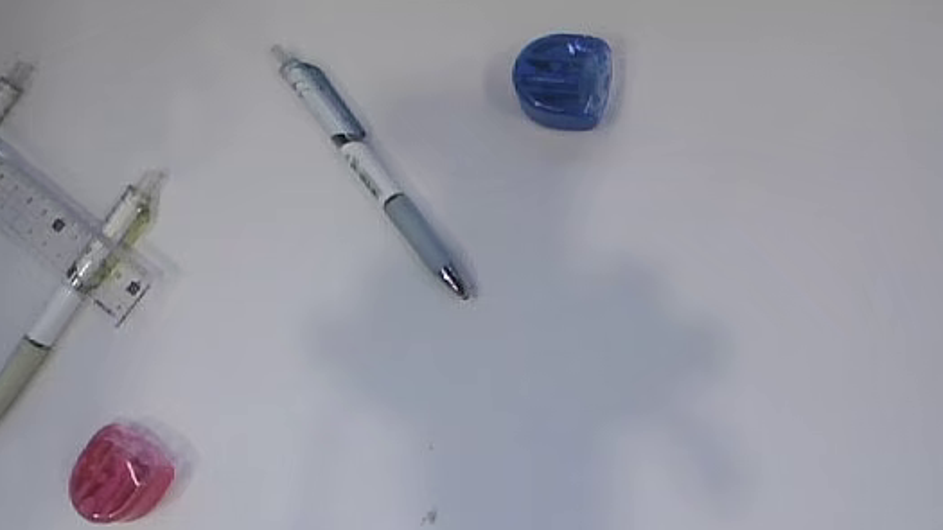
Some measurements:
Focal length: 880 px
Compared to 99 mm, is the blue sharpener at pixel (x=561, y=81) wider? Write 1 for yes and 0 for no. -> 0
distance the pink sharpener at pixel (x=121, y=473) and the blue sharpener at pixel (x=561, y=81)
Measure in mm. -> 253 mm
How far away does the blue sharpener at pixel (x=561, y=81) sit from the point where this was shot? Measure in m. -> 0.375 m
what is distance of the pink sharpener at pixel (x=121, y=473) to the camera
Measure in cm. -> 38.3 cm
